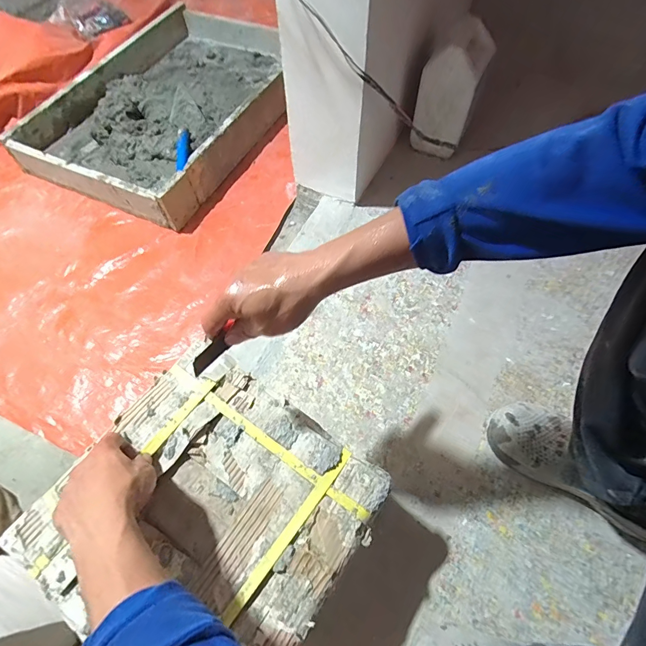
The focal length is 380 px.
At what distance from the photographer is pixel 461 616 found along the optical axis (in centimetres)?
49.6

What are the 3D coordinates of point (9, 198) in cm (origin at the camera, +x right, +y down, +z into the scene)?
(-80.8, -31.8, 100.8)

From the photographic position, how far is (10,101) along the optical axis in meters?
1.089

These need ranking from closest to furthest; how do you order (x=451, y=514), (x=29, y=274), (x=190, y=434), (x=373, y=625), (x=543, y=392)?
(x=190, y=434)
(x=373, y=625)
(x=451, y=514)
(x=543, y=392)
(x=29, y=274)

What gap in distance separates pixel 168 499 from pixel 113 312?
522 mm

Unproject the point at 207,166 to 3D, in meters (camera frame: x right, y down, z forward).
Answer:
(-0.279, -0.375, 0.949)

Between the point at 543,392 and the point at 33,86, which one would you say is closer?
the point at 543,392

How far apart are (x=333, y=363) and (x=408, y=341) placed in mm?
144

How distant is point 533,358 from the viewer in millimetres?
680

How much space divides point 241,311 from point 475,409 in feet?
1.536

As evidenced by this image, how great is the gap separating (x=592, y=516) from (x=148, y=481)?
2.010 feet

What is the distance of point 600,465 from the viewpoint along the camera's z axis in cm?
43.1

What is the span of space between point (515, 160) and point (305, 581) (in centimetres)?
41.8

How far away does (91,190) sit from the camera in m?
0.965

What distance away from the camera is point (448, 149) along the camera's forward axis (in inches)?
32.92

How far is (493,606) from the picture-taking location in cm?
50.3

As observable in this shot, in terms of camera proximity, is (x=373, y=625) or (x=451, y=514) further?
(x=451, y=514)

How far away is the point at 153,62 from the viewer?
126.6 cm

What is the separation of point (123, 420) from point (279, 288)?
11.19 inches

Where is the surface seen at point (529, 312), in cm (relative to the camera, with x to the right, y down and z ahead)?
(38.9, -1.9, 72.5)

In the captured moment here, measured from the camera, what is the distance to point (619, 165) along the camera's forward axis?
0.794ft

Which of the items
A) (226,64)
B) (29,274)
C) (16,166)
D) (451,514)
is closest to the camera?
(451,514)

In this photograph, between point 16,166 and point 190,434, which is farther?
point 16,166
